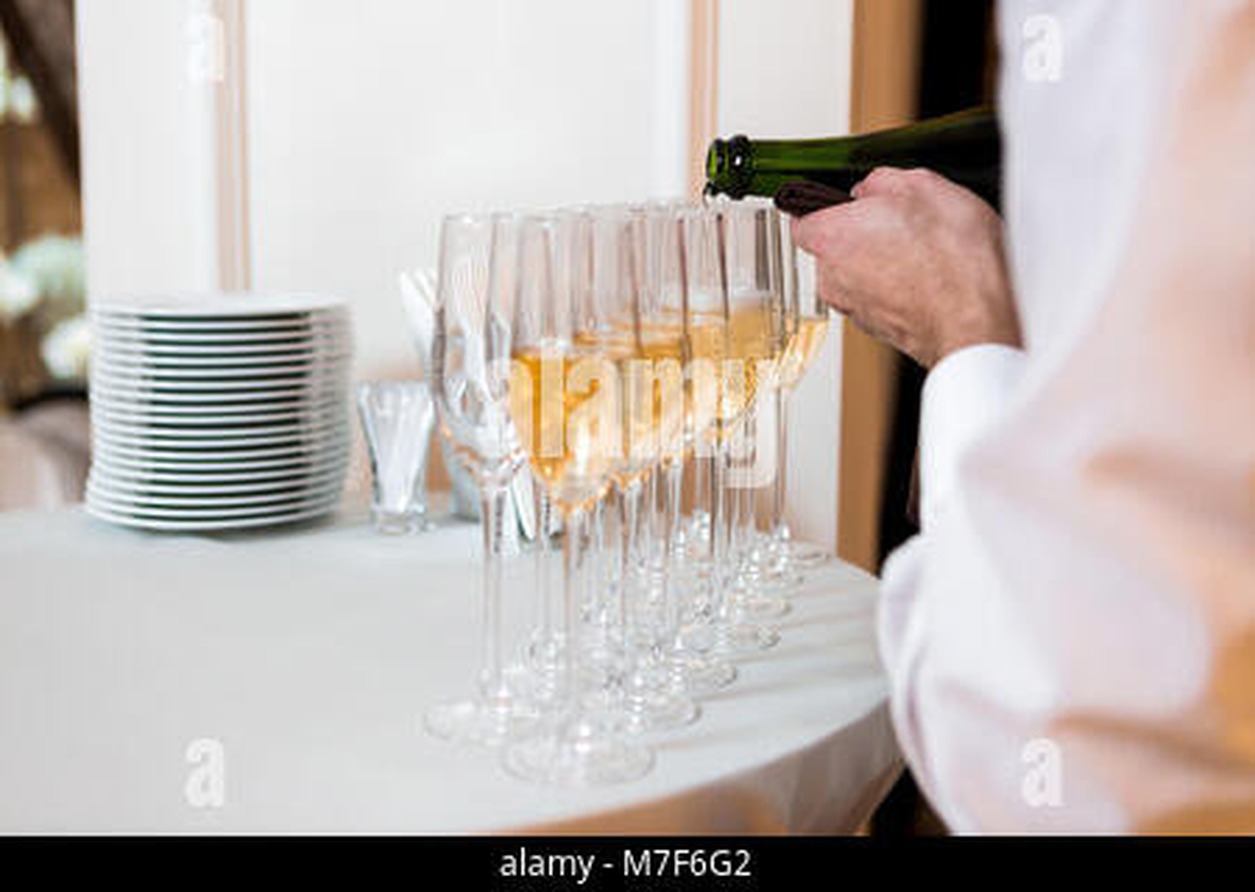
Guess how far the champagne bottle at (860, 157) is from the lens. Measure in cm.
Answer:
115.6 cm
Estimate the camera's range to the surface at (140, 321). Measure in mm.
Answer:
1176 mm
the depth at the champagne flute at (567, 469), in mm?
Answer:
772 mm
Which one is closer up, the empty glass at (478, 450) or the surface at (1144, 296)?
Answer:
the surface at (1144, 296)
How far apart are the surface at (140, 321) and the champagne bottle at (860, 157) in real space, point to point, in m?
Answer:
0.427 m
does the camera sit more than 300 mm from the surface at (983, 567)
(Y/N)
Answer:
Y
